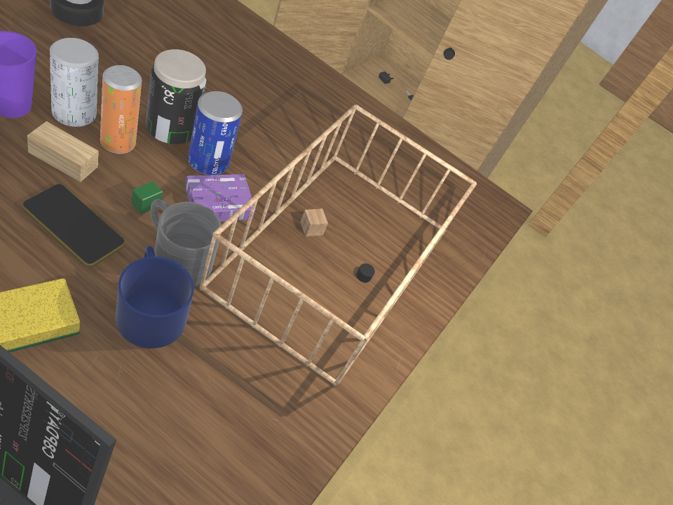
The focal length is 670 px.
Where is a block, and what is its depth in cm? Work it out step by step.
Pixel: (62, 151)
Endpoints: (53, 166), (71, 135)
Size in pixels = √((71 - 53)² + (166 - 135)²) = 36 px
True size ≈ 5.2 cm
Distance from the camera = focal length × true size / size in pixels = 670 × 5.2 / 36 = 96.8 cm
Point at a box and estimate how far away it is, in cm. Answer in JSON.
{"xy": [220, 193], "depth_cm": 102.0}
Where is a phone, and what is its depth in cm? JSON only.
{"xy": [73, 225], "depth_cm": 93.0}
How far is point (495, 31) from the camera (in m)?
1.576
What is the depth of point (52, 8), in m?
1.176
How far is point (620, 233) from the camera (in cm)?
234.8
